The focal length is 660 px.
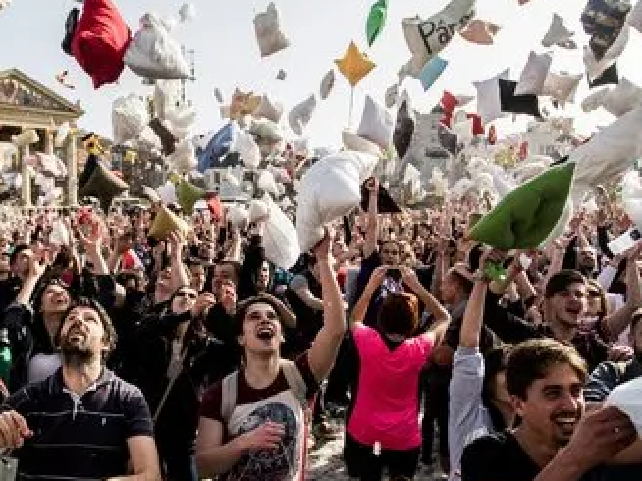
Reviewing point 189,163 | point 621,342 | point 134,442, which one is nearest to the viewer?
point 134,442

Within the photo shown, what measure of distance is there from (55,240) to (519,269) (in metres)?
5.27

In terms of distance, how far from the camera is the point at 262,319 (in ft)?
9.19

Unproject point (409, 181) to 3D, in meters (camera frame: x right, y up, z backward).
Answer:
(2.02, 1.39, -16.05)

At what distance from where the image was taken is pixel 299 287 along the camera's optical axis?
215 inches

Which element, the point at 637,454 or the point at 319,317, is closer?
the point at 637,454

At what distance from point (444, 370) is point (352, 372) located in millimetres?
675

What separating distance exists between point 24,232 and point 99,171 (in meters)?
6.92

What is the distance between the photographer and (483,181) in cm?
1322

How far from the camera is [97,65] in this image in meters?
6.55

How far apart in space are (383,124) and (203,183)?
13.0ft

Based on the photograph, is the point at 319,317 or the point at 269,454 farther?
the point at 319,317

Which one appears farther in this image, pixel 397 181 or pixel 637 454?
pixel 397 181

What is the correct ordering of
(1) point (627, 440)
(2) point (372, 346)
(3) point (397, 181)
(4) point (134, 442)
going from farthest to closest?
(3) point (397, 181) > (2) point (372, 346) > (4) point (134, 442) > (1) point (627, 440)

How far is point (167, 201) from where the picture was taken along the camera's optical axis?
9.25 meters

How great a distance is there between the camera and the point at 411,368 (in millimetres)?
3833

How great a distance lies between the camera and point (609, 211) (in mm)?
12376

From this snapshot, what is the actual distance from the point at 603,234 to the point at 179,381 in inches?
360

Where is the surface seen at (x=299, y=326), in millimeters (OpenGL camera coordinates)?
(-180, -676, -5196)

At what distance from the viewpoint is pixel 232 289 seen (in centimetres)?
418

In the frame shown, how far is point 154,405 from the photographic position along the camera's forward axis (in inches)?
143

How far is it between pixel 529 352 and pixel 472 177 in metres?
13.5

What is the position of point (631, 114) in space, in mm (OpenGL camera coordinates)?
(1797, 737, -4181)
